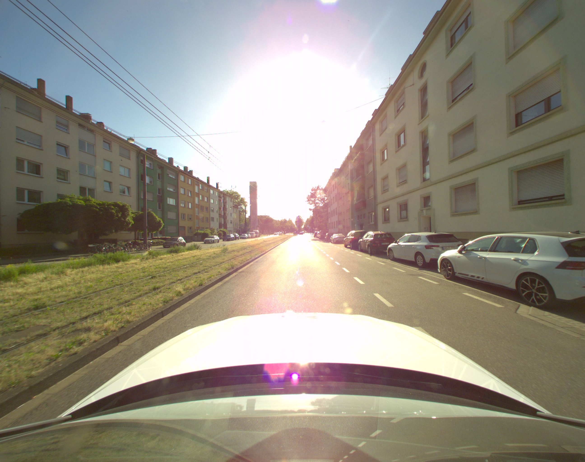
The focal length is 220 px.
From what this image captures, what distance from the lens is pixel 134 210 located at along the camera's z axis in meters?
34.6

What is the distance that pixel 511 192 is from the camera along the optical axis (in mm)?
9253

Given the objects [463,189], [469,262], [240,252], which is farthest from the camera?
[240,252]

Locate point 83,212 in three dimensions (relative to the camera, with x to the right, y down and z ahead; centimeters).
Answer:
(-1995, -156, 2046)

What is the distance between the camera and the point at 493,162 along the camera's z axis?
999 cm

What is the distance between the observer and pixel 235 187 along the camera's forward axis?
2511cm

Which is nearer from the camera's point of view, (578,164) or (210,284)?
(210,284)

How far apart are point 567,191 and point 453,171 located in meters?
5.70

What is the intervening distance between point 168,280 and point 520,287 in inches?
369

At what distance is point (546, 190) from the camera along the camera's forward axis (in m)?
8.07

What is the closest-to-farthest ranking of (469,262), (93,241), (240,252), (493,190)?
(469,262) < (493,190) < (240,252) < (93,241)

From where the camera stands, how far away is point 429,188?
15026mm

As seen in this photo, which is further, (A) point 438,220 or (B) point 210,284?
(A) point 438,220

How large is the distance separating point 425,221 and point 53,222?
30.6 m

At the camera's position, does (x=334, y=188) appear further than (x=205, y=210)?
No

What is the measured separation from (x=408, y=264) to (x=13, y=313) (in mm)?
12783

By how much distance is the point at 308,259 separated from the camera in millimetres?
13048

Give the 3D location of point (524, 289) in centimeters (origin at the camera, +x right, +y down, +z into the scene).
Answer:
(472, 121, 454)

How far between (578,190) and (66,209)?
32053 mm

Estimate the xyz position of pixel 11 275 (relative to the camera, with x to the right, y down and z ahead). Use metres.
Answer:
(-9.00, 1.41, 6.90)

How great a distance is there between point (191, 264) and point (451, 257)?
1089cm

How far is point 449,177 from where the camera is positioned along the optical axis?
507 inches

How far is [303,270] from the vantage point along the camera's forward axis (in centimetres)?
930
